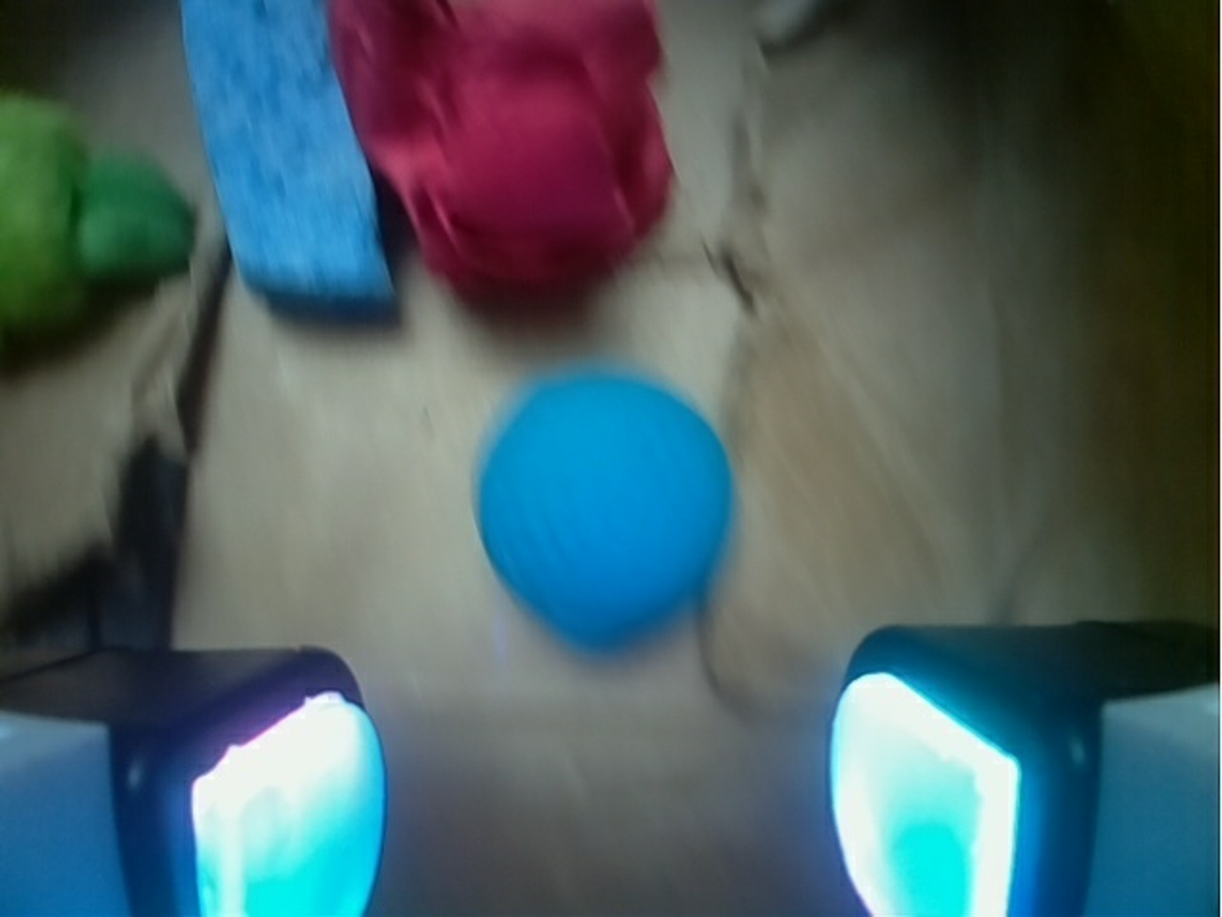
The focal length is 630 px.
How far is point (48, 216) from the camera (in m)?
0.10
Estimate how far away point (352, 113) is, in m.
0.10
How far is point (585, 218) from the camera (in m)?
0.09
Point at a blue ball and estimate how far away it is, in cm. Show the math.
Pixel: (606, 501)
Opposite edges: (529, 610), (681, 397)
Apparent size = sqrt((681 - 529)^2 + (610 - 397)^2) = 262 px
Real size: about 3.8 cm
Distance = focal length * real size / apparent size = 630 * 3.8 / 262 = 9.1 cm
